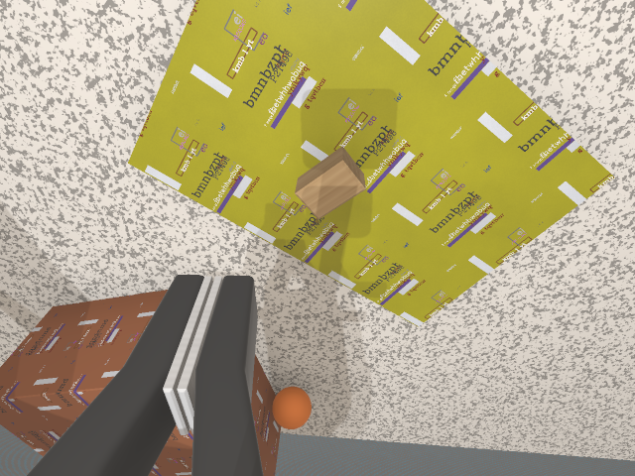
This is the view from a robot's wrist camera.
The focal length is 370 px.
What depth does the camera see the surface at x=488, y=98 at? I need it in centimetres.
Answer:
Its depth is about 19.9cm.
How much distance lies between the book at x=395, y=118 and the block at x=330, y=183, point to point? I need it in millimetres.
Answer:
My estimate is 52mm.
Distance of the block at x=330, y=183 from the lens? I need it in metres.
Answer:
Roughly 0.207m.
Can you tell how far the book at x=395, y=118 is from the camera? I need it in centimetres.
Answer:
Approximately 20.8cm.
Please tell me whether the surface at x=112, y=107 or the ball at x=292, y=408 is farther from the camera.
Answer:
The ball at x=292, y=408 is the more distant one.
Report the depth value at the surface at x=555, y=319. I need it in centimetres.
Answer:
Approximately 31.7cm.
